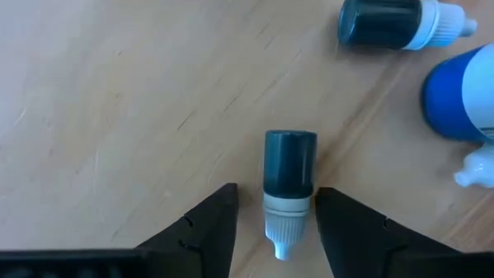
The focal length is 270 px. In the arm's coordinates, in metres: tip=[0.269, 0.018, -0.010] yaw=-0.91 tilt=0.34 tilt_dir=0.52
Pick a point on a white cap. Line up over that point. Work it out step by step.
White cap: pixel (285, 224)
Where the gripper would land: (277, 195)
Gap right in the image ≈ 0.001 m
Gap up in the image ≈ -0.007 m
Image right, in the arm's axes = (cos(yaw), sin(yaw)) = (cos(-0.91), sin(-0.91)) = (0.614, -0.790)
Image up, in the arm's axes = (-sin(yaw), cos(yaw)) = (0.790, 0.614)
Move = gap right × image right + gap up × image up = 0.001 × (0.614, -0.790) + (-0.007) × (0.790, 0.614) = (-0.005, -0.005) m
Target = tip + move = (0.269, 0.018) + (-0.005, -0.005) = (0.264, 0.013) m
Length of the move = √((-0.005)² + (-0.005)²) = 0.007 m
Lined up already (within 0.02 m)? 0.007 < 0.02, so yes
